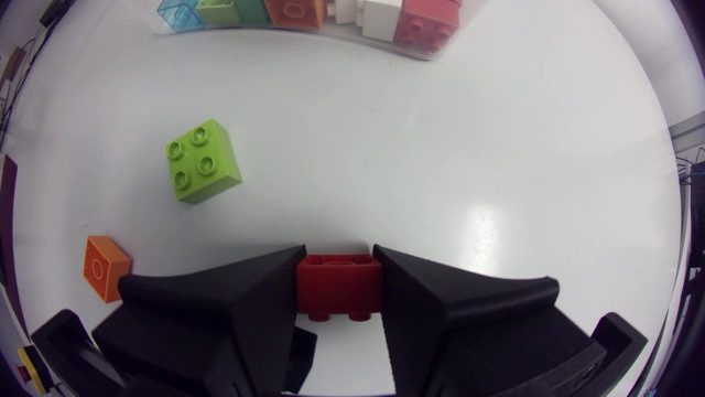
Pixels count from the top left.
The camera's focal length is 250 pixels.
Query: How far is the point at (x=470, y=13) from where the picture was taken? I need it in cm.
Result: About 8.8 centimeters from the camera.
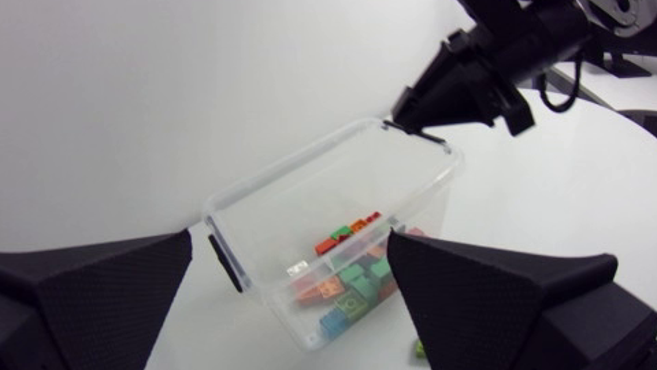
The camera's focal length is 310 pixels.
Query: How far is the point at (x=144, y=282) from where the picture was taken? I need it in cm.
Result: About 6.6 centimeters from the camera.
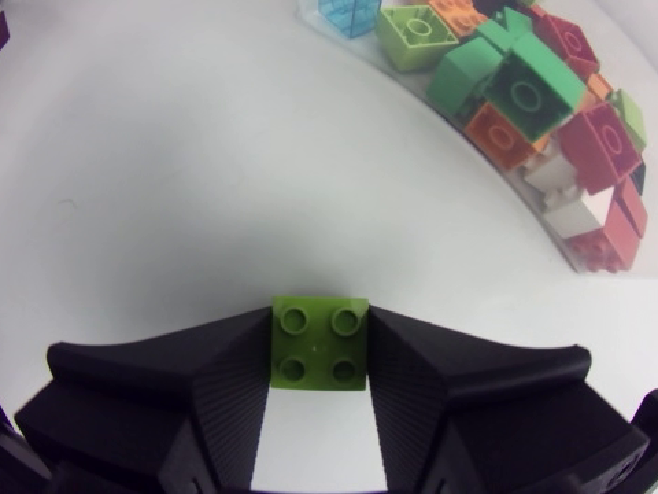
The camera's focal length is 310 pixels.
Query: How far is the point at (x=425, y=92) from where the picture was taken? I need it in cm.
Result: About 13.3 centimeters from the camera.
